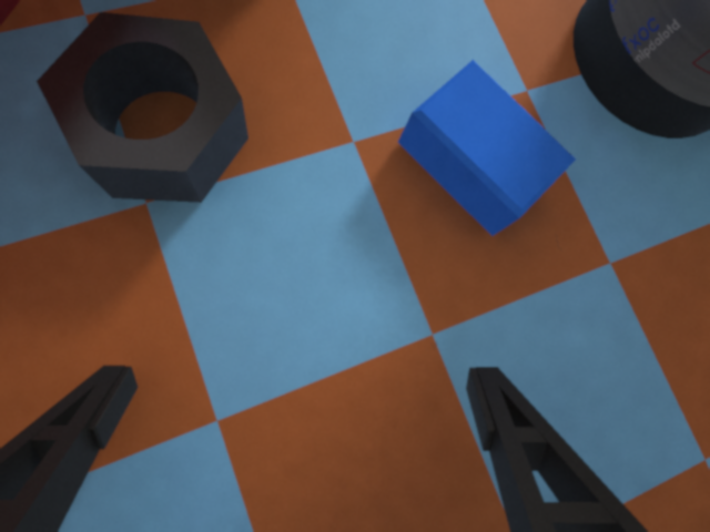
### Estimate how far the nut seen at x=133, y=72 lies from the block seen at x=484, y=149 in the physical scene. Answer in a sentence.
The direct distance between the block seen at x=484, y=149 and the nut seen at x=133, y=72 works out to 7.5 centimetres.

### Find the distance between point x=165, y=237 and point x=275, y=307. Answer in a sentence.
The segment joining point x=165, y=237 and point x=275, y=307 has a length of 2.8 centimetres.

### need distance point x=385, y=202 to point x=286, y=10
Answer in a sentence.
The actual distance between point x=385, y=202 and point x=286, y=10 is close to 5.5 centimetres.

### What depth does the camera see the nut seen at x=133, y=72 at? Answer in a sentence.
The range from the camera to the nut seen at x=133, y=72 is 9.9 centimetres.

